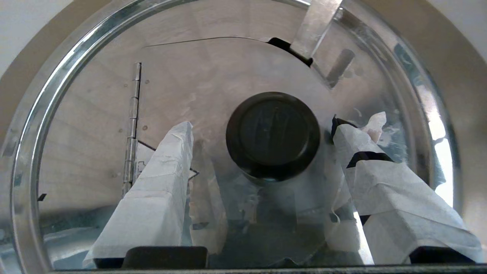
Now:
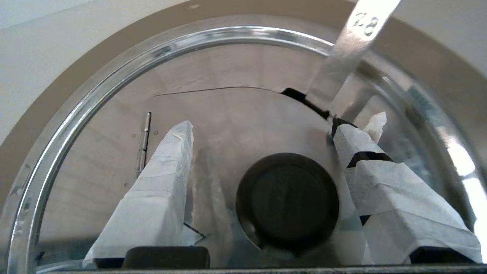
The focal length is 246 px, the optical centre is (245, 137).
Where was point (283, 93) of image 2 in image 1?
[269, 42]
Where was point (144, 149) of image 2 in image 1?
[136, 97]
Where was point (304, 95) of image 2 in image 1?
[289, 44]
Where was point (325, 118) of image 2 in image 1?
[309, 65]
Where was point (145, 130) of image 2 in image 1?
[136, 79]
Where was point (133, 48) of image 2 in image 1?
out of view
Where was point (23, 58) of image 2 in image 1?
out of view
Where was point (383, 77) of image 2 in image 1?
[364, 27]
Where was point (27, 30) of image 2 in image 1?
out of view
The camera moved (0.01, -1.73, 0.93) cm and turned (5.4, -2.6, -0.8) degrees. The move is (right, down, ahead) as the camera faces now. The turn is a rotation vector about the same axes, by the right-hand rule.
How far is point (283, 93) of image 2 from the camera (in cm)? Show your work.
Match in image 1: (269, 42)
Lens distortion: small
Without the rotation = (269, 42) rotated by (-5.4, 2.6, 0.8) degrees = (281, 68)
Parallax in y = 68 - 93 = -25 px
Pixels from centre = 68 - 137 = -69 px
Depth = (focal length * move down - pixels from centre * move ahead) / parallax = (246 * (-1.73) - (-69) * 0.93) / (-25) = (-425.58 - (-64.17)) / (-25) = -361.41 / (-25) = 14.5 cm
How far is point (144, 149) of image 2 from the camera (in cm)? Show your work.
Match in image 1: (136, 97)
Lens distortion: small
Without the rotation = (136, 97) rotated by (-5.4, 2.6, 0.8) degrees = (151, 120)
Parallax in y = 120 - 149 = -29 px
Pixels from centre = 120 - 137 = -17 px
Depth = (focal length * move down - pixels from centre * move ahead) / parallax = (246 * (-1.73) - (-17) * 0.93) / (-29) = (-425.58 - (-15.81)) / (-29) = -409.77 / (-29) = 14.1 cm
